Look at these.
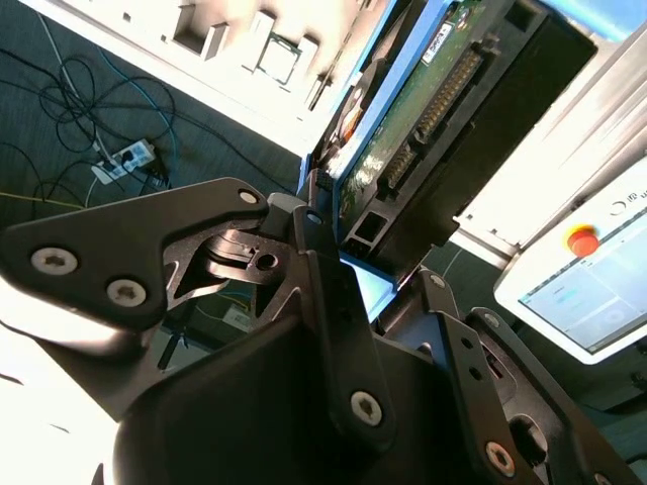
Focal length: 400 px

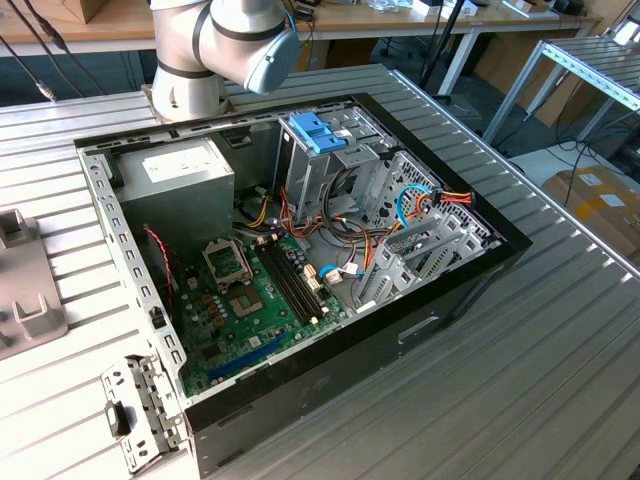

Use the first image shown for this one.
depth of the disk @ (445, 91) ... 102 mm
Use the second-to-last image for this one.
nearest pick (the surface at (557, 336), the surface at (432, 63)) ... The surface at (432, 63)
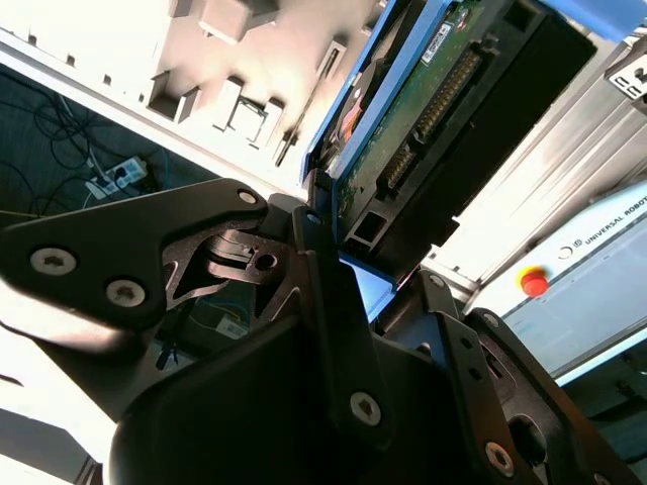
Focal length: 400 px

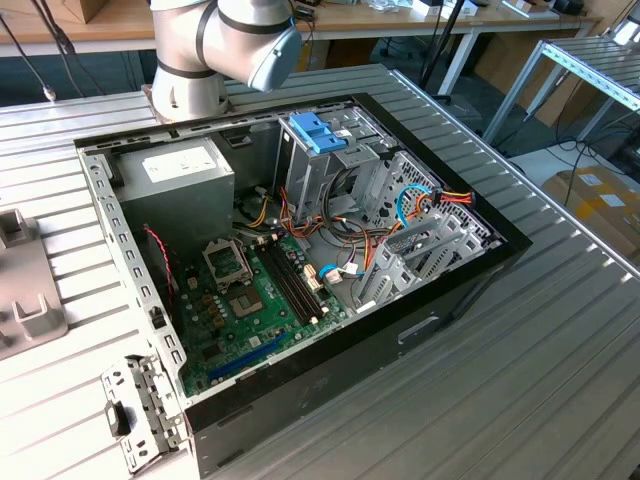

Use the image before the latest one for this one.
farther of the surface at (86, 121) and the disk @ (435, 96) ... The surface at (86, 121)
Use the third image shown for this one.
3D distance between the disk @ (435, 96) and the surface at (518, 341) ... 77 mm
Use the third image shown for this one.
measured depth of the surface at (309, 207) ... 124 mm
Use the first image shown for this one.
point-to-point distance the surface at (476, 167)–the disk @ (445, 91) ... 22 mm
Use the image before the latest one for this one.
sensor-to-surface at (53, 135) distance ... 1305 mm
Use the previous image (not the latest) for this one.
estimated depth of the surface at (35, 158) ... 1348 mm
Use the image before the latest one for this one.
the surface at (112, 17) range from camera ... 393 mm
